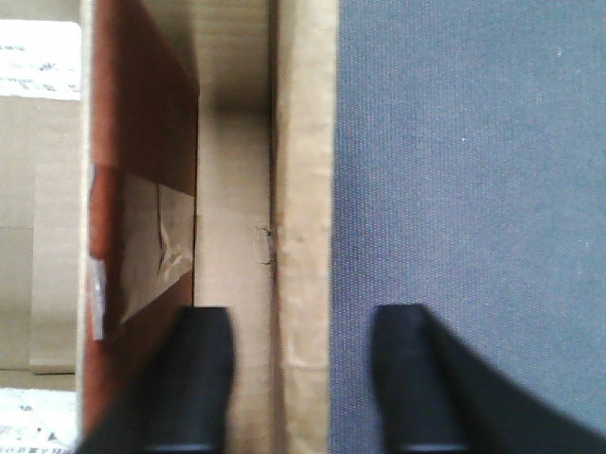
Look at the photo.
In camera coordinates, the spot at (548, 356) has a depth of 0.273 metres.
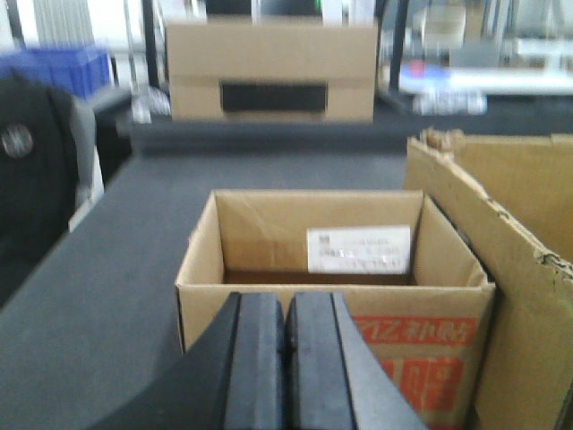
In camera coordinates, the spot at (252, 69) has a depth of 1.004 metres.
